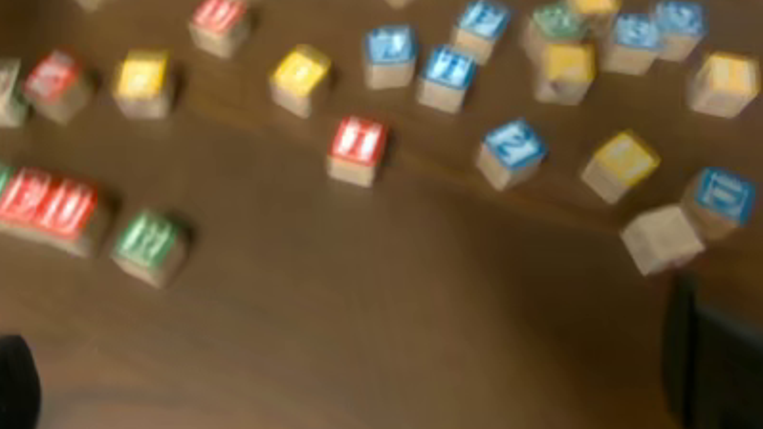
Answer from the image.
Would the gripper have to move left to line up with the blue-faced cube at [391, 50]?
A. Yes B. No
B.
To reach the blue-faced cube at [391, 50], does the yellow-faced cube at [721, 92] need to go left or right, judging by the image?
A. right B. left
B.
